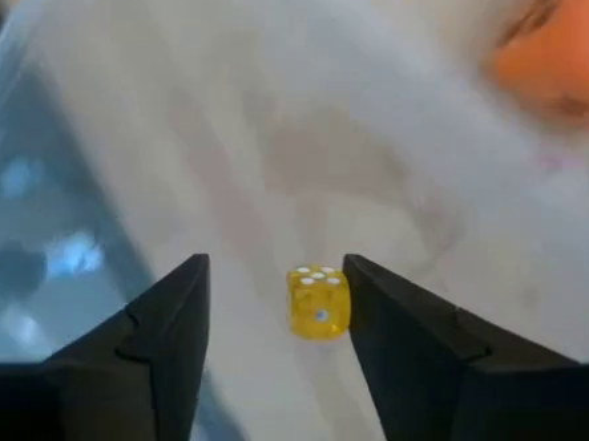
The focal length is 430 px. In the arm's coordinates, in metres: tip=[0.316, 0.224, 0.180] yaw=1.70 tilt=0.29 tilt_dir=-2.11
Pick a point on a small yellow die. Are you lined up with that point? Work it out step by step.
Small yellow die: at (319, 303)
Where the gripper would land: (283, 273)
Gap right in the image ≈ 0.010 m
Gap up in the image ≈ -0.002 m
Image right, in the arm's axes = (cos(yaw), sin(yaw)) = (cos(1.70), sin(1.70)) = (-0.129, 0.992)
Image up, in the arm's axes = (-sin(yaw), cos(yaw)) = (-0.992, -0.129)
Move = gap right × image right + gap up × image up = 0.010 × (-0.129, 0.992) + (-0.002) × (-0.992, -0.129) = (0.001, 0.010) m
New position = tip + move = (0.316, 0.224) + (0.001, 0.010) = (0.317, 0.234) m
Distance to move = √(0.001² + 0.010²) = 0.010 m
Lined up (within 0.02 m)? 0.010 < 0.02, so yes
